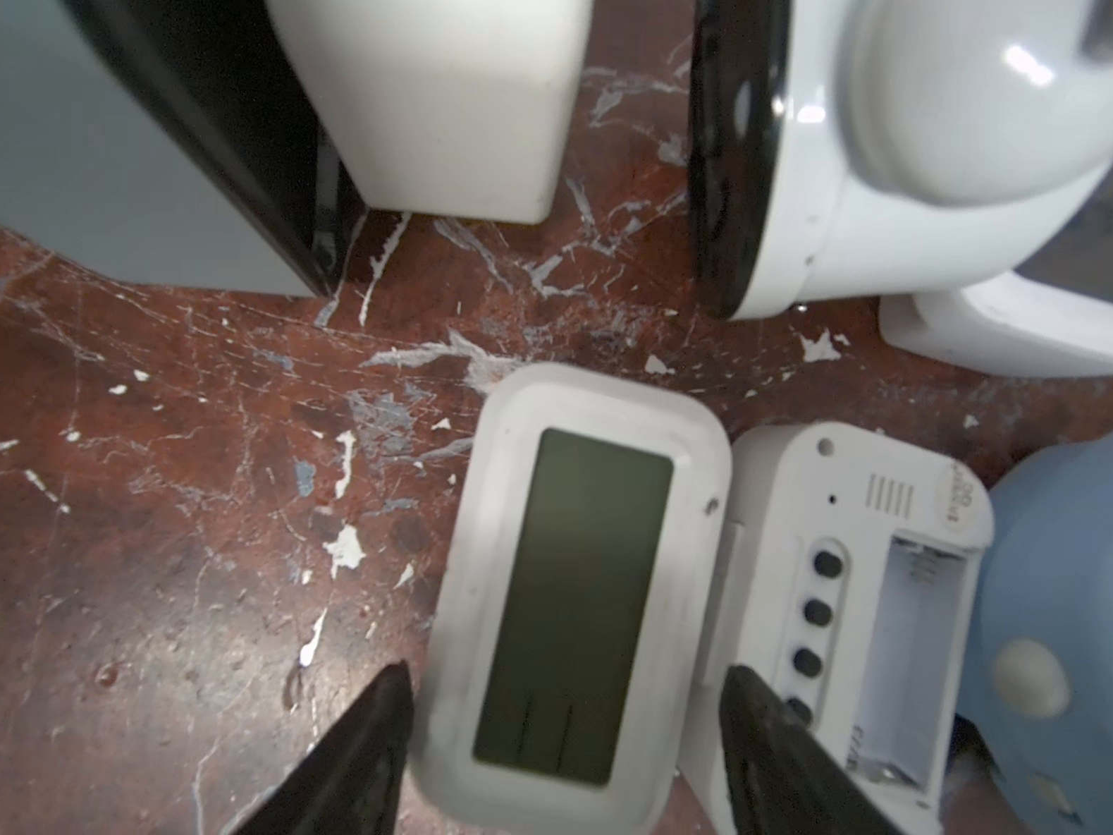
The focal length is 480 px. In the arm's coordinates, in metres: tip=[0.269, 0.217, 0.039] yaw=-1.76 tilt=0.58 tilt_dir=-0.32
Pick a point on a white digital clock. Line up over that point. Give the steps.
White digital clock: pixel (576, 589)
Going straight down, the gripper lands at: (565, 683)
Offset right in the image ~ 0.002 m
Offset up in the image ~ 0.018 m
Image right, in the arm's axes = (cos(yaw), sin(yaw)) = (cos(-1.76), sin(-1.76)) = (-0.188, -0.982)
Image up, in the arm's axes = (-sin(yaw), cos(yaw)) = (0.982, -0.188)
Move = offset right * image right + offset up * image up = 0.002 * (-0.188, -0.982) + 0.018 * (0.982, -0.188) = (0.017, -0.005) m
Target = tip + move = (0.269, 0.217) + (0.017, -0.005) = (0.286, 0.212) m
Distance to move = sqrt(0.017**2 + (-0.005)**2) = 0.018 m
Lined up before the move (within 0.02 m)? 0.018 < 0.02, so yes
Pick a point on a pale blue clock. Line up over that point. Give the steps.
Pale blue clock: pixel (1109, 611)
Going straight down, the gripper lands at: (565, 683)
Offset right in the image ~ 0.105 m
Offset up in the image ~ 0.016 m
Image right, in the arm's axes = (cos(yaw), sin(yaw)) = (cos(-1.76), sin(-1.76)) = (-0.188, -0.982)
Image up, in the arm's axes = (-sin(yaw), cos(yaw)) = (0.982, -0.188)
Move = offset right * image right + offset up * image up = 0.105 * (-0.188, -0.982) + 0.016 * (0.982, -0.188) = (-0.004, -0.106) m
Target = tip + move = (0.269, 0.217) + (-0.004, -0.106) = (0.265, 0.111) m
Distance to move = sqrt((-0.004)**2 + (-0.106)**2) = 0.106 m
Lined up before the move (within 0.02 m)? 0.106 >= 0.02, so no
